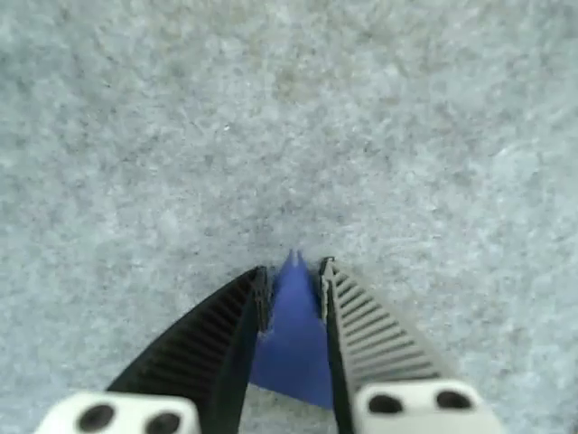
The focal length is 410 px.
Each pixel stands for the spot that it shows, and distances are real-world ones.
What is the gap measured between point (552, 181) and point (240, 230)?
0.265 feet

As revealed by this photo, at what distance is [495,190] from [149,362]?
93mm

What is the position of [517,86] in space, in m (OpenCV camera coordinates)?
(0.053, -0.030, 0.094)

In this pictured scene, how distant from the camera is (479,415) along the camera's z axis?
7.0 cm

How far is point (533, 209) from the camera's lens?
107mm

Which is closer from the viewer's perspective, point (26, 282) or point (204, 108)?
point (204, 108)

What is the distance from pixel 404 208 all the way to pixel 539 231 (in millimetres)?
37

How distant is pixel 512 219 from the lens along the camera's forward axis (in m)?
0.11

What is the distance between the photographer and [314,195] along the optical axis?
0.347 feet

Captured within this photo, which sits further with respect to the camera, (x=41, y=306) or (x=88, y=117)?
(x=41, y=306)

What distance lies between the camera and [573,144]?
0.326 ft

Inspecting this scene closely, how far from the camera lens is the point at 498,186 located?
10.4 centimetres

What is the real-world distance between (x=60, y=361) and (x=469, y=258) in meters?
0.13

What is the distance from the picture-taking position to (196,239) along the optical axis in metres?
0.11

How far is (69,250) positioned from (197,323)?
0.04m

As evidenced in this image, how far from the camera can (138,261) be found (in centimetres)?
11.5

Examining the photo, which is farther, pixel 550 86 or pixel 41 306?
pixel 41 306

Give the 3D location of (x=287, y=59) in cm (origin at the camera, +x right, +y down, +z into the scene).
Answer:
(0.0, -3.6, 9.3)

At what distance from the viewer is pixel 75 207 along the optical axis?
0.356 feet

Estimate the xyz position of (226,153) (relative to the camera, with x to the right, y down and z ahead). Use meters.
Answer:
(-0.016, -0.016, 0.102)

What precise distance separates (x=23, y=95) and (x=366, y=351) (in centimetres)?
9.8
